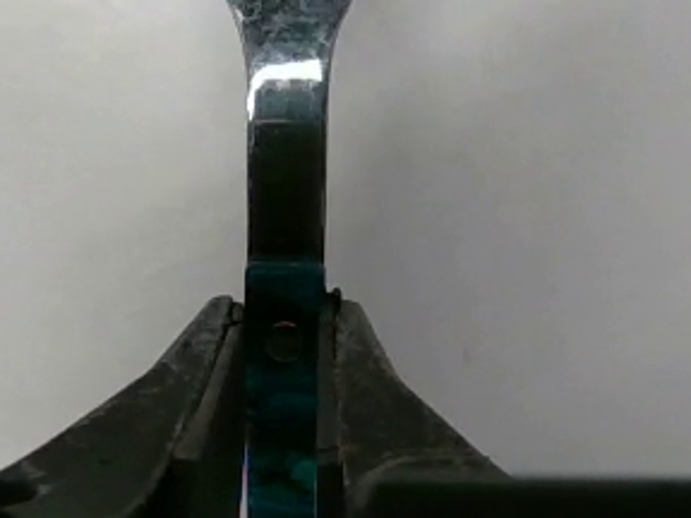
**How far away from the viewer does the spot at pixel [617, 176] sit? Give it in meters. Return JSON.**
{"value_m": 0.230}

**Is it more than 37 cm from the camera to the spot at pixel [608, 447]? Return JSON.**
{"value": false}

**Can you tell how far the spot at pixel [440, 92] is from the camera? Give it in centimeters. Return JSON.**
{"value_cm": 22.2}

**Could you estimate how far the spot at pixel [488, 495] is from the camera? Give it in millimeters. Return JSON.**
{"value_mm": 35}

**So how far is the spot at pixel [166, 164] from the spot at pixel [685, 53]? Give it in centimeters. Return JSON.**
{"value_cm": 12.6}

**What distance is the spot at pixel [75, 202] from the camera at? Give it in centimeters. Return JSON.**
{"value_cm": 22.5}

